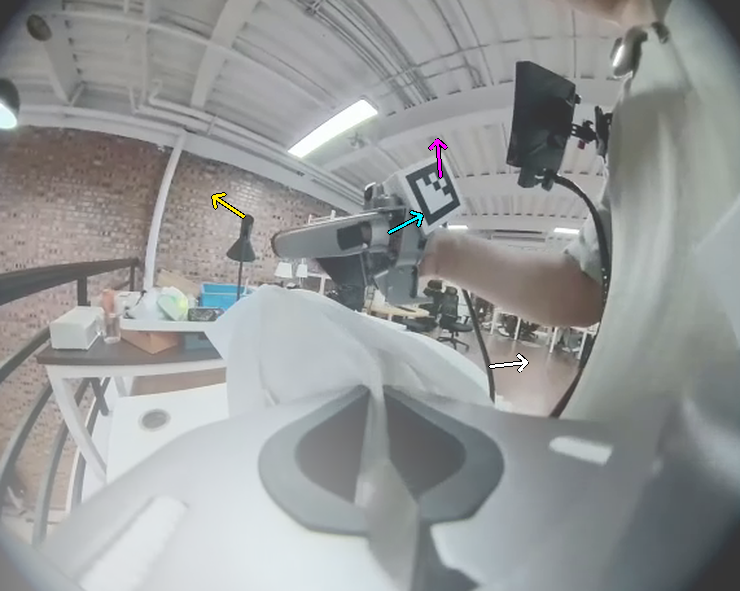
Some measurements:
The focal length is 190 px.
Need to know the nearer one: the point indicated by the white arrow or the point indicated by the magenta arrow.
The point indicated by the magenta arrow, I think.
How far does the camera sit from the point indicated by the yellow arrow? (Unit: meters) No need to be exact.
It's roughly 2.0 metres from the lens.
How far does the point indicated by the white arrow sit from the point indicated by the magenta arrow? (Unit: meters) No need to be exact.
My estimate is 3.9 metres.
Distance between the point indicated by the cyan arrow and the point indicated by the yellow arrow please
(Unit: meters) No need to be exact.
The distance is about 3.0 metres.
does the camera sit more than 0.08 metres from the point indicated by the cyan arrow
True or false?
True
